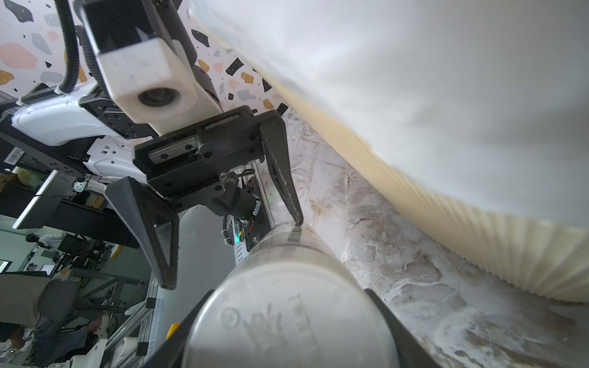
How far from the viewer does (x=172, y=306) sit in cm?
57.7

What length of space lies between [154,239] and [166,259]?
0.017 meters

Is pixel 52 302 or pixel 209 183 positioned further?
pixel 52 302

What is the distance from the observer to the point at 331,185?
1.289ft

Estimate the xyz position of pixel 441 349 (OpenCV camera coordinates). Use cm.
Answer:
(15.2, 15.6, 20.7)

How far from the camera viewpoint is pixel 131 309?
0.676 meters

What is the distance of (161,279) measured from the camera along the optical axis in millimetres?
153

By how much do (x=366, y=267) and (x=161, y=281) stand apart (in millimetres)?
246

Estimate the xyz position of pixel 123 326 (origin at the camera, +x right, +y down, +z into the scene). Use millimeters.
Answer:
(-552, 445, 683)

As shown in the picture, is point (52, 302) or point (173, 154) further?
point (52, 302)

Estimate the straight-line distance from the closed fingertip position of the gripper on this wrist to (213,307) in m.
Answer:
0.044

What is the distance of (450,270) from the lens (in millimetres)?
228

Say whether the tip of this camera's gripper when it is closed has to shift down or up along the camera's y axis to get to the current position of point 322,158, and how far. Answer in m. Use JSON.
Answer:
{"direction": "up", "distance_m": 0.099}

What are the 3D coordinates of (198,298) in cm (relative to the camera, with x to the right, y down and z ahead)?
(-22.7, 26.7, 51.1)

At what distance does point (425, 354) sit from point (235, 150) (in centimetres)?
17.3

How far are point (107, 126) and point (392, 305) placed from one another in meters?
0.448

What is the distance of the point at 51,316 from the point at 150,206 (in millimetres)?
2696

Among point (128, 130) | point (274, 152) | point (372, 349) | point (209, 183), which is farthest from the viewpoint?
point (128, 130)

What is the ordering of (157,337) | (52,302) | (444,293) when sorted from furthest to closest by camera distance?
(52,302) → (157,337) → (444,293)

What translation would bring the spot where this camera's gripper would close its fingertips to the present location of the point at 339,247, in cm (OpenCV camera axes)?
(7.7, 4.6, 23.2)

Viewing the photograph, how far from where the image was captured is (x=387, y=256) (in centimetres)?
27.6

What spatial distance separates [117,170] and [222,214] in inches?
7.85

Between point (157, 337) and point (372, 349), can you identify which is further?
point (157, 337)

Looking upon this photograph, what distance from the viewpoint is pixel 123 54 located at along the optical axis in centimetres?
9.2

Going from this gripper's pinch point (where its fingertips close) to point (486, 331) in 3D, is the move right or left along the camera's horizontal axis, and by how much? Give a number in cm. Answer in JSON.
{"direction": "right", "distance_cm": 18.4}

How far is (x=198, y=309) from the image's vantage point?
0.253 ft

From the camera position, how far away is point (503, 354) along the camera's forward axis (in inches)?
7.14
